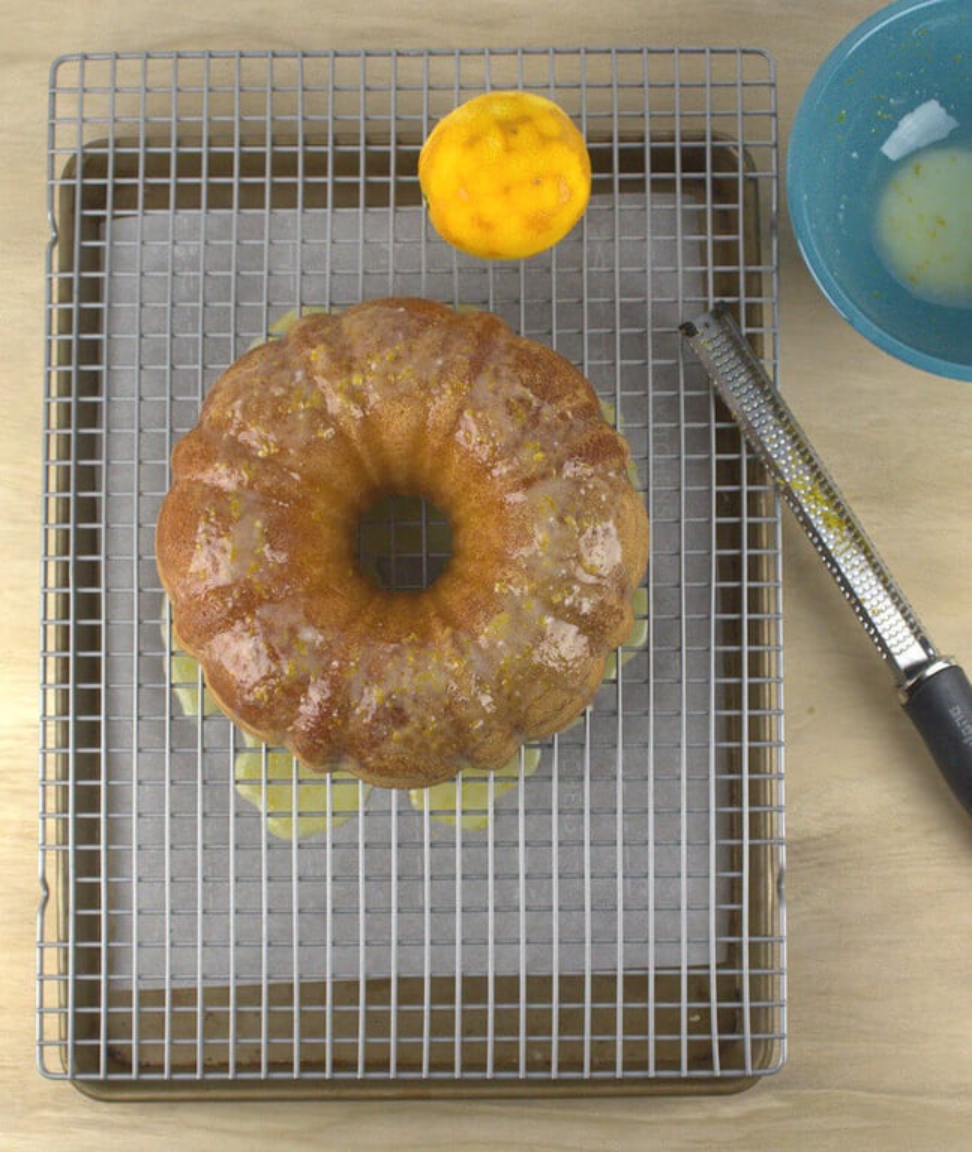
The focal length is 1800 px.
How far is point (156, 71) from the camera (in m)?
0.885
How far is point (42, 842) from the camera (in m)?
0.846
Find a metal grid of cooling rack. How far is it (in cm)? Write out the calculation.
Pixel: (593, 806)
Endpoints: (383, 56), (428, 1083)
Span in the image = √((428 − 383)² + (1083 − 56)²) = 1028 px
Real span ≈ 49.2 cm
Distance = focal length × real span ÷ span in the image = 1800 × 49.2 ÷ 1028 = 86.1 cm
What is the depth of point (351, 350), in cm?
80.1
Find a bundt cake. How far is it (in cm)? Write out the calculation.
Pixel: (359, 456)
Endpoints: (161, 524), (642, 560)
Span in the image = √((642 − 161)² + (560 − 524)²) = 482 px
Real span ≈ 21.3 cm
Distance = focal length × real span ÷ span in the image = 1800 × 21.3 ÷ 482 = 79.5 cm
